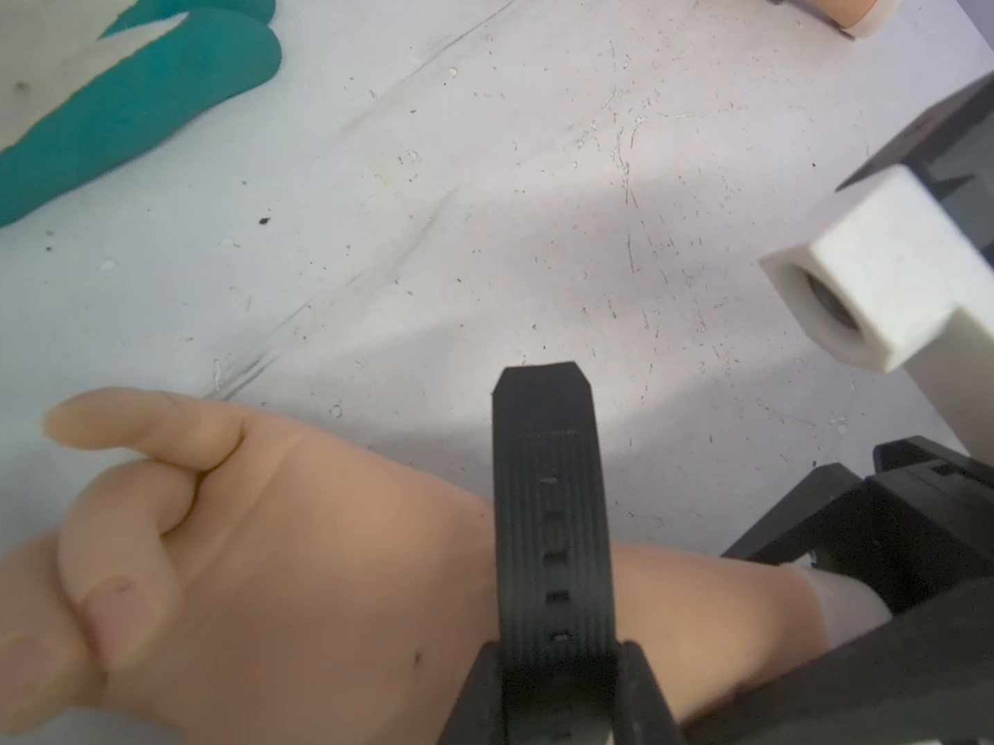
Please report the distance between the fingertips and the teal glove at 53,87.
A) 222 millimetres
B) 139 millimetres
A)
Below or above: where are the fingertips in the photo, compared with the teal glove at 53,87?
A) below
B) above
A)
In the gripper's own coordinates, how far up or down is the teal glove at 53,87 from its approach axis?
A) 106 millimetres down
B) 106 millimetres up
B)
